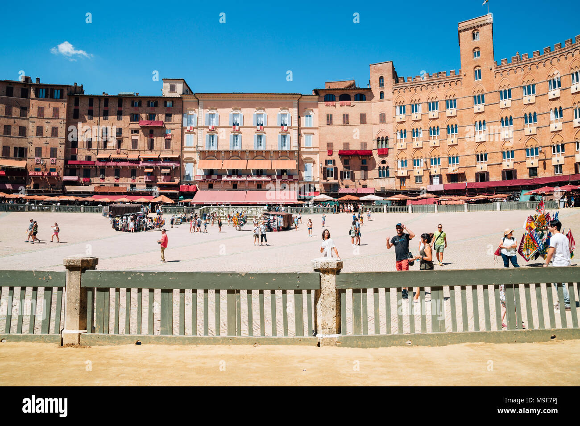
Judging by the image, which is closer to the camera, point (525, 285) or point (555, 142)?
point (525, 285)

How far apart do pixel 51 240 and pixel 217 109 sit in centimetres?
3867

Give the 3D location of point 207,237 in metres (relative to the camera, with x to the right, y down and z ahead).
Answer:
(-5.67, 1.67, 24.70)

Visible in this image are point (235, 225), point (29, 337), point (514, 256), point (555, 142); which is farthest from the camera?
point (555, 142)

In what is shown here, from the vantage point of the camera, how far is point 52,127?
178 ft

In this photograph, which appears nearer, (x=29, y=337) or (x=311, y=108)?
(x=29, y=337)

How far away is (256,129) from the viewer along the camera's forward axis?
56375 millimetres

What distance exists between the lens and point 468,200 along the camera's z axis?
4434 centimetres

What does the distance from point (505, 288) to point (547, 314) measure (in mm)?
4261

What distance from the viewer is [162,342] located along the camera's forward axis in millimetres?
4680

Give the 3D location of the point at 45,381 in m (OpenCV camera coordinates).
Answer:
(-2.43, 1.68, 3.57)

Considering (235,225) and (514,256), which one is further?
(235,225)

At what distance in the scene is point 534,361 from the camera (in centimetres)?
407

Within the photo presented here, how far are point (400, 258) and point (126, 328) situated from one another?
5892 mm

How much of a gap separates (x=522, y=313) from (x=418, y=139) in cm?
4918

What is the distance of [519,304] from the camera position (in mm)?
4930

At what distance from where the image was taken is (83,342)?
4746 millimetres

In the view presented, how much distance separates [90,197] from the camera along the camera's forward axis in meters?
50.2

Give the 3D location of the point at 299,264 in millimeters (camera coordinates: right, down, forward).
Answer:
(361, 1956, 13500)

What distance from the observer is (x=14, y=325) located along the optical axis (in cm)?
614

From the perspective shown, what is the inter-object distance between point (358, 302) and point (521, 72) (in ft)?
178

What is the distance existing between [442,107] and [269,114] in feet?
84.1
